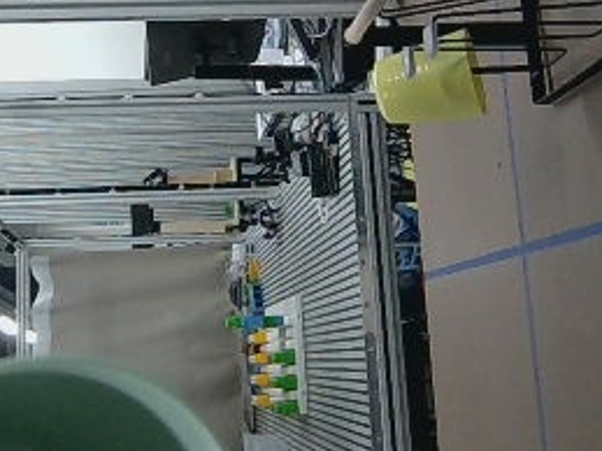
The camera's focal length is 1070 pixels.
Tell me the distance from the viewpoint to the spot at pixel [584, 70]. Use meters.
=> 0.902 meters.
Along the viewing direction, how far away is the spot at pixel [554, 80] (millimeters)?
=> 962 millimeters.
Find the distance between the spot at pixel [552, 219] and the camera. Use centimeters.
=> 100.5 centimeters.
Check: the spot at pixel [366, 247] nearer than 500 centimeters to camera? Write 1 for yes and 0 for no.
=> 1
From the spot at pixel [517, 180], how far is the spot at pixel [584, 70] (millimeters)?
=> 205 millimeters.
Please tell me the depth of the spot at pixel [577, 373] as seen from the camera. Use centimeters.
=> 97.2 centimeters.
